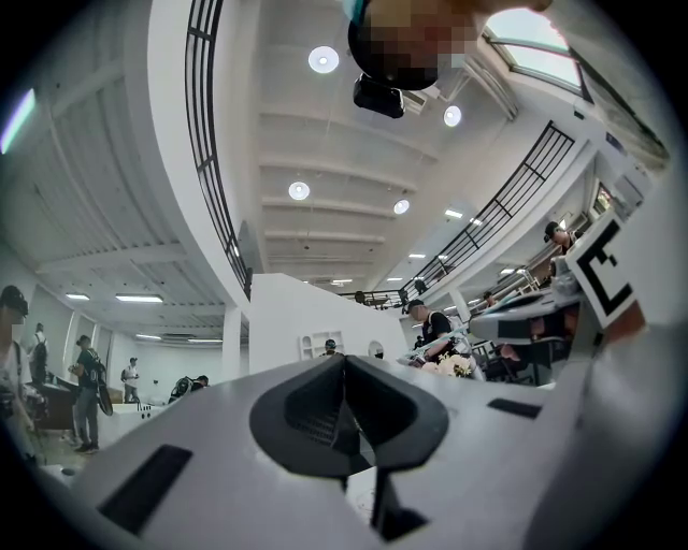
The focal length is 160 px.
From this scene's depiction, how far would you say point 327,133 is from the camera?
377.6 cm

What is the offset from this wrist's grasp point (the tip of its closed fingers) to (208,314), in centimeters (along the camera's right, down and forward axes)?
(-304.1, 83.9, 285.6)

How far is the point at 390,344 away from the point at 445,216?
5.729 m

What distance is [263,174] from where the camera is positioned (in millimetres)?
4513

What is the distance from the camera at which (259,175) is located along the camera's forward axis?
4.409 meters

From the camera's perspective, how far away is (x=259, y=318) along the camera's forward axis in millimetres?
3680

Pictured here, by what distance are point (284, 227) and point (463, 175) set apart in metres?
7.181

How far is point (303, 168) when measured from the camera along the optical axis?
14.585 ft

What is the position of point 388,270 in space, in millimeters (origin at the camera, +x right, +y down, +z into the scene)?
(2524, -241, 8944)

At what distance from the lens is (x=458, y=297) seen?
4605mm

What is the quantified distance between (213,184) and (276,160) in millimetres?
3102

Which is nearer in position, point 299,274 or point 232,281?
point 232,281

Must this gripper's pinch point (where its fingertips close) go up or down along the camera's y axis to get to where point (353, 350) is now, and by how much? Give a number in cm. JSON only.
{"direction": "down", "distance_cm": 187.1}

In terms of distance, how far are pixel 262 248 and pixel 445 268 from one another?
6922mm

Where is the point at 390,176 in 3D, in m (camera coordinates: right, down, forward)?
(1.760, -3.668, 5.427)

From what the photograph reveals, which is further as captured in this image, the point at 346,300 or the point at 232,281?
the point at 346,300

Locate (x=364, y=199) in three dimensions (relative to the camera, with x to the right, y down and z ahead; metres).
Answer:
(0.860, -3.052, 6.204)

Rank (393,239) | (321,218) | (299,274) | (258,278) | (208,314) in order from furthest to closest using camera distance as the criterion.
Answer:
1. (299,274)
2. (393,239)
3. (321,218)
4. (258,278)
5. (208,314)

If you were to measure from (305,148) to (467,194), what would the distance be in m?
5.564

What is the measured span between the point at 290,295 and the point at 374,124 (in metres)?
5.475

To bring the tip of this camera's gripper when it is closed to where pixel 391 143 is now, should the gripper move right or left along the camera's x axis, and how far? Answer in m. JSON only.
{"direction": "right", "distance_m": 1.554}

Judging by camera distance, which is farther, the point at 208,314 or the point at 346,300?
the point at 346,300

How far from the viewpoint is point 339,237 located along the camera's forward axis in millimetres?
7467

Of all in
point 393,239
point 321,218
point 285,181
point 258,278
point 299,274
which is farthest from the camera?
point 299,274

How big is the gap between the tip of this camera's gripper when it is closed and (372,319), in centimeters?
473.6

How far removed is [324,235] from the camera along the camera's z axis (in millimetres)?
7206

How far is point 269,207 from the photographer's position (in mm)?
5598
